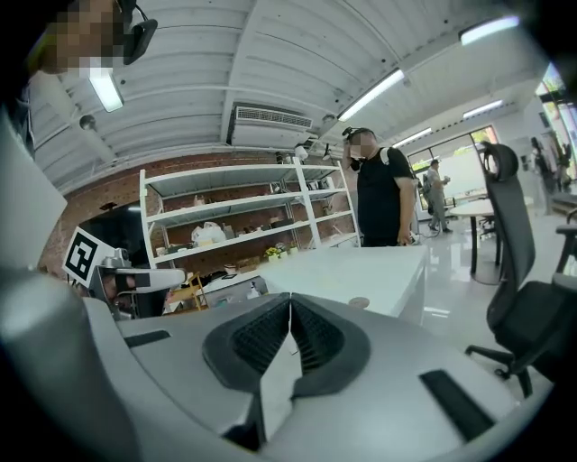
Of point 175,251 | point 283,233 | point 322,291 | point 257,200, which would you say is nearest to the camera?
point 322,291

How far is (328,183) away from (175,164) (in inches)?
99.93

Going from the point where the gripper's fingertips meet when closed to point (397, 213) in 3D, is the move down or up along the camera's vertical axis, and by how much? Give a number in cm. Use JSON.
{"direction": "up", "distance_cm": 15.6}

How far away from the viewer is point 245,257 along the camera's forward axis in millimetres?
2025

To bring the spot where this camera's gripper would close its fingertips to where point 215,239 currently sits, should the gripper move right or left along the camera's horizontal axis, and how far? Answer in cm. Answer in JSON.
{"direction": "left", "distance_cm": 83.3}

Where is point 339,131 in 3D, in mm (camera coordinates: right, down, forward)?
(1123, -2218, 2656)

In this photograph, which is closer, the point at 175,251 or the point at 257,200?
the point at 175,251

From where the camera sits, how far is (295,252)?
2.014m

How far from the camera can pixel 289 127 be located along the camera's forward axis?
203.2 centimetres

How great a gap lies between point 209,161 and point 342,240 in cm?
255.7

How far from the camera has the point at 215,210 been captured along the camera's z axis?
5.008 feet

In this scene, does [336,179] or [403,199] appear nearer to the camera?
[403,199]

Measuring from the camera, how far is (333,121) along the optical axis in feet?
7.061

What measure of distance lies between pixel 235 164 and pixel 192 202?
0.949 meters

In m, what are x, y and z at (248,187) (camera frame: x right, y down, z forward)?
(-0.696, -0.670, 2.149)

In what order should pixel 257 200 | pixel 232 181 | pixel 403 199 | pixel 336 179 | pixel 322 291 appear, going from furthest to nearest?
pixel 336 179
pixel 232 181
pixel 257 200
pixel 403 199
pixel 322 291

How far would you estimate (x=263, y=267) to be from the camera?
5.215 feet

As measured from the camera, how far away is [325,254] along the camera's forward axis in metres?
0.921

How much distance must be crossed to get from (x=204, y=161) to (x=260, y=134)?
1012 millimetres

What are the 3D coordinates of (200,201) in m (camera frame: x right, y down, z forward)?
(-1.042, -0.303, 1.400)

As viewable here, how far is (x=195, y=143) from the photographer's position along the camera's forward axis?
190.3 centimetres

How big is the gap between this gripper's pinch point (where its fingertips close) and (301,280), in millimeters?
531

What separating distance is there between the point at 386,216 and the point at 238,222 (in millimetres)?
1906

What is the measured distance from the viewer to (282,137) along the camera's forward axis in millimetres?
2150

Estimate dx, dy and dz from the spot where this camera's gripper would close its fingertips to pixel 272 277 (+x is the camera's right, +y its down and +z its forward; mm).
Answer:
(-91, 219, 611)

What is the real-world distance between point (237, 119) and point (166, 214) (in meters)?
1.472

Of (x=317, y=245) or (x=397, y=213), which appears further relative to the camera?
(x=317, y=245)
